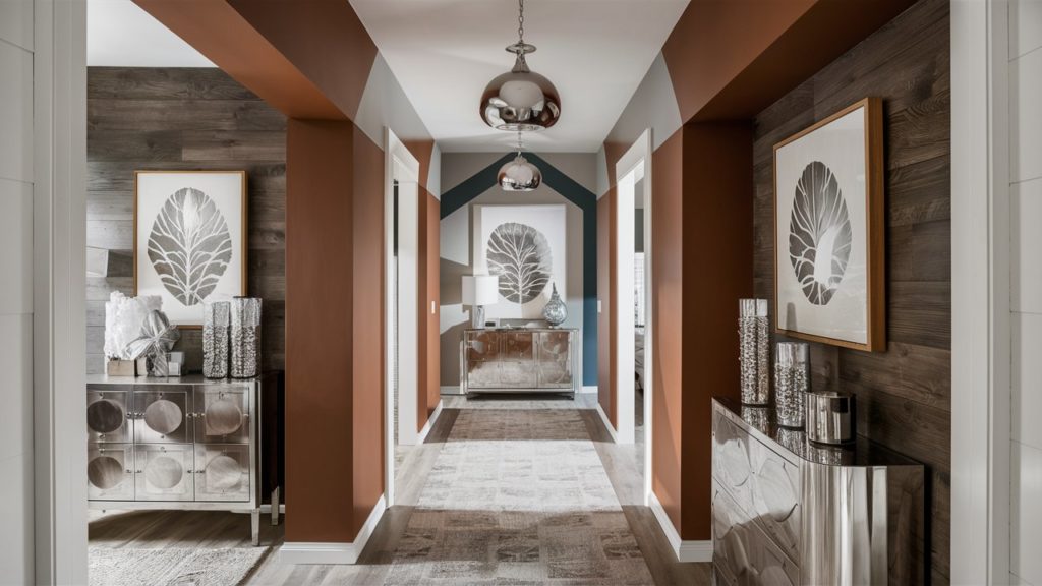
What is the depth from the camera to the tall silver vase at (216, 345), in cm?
331.6
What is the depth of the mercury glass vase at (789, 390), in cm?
219.7
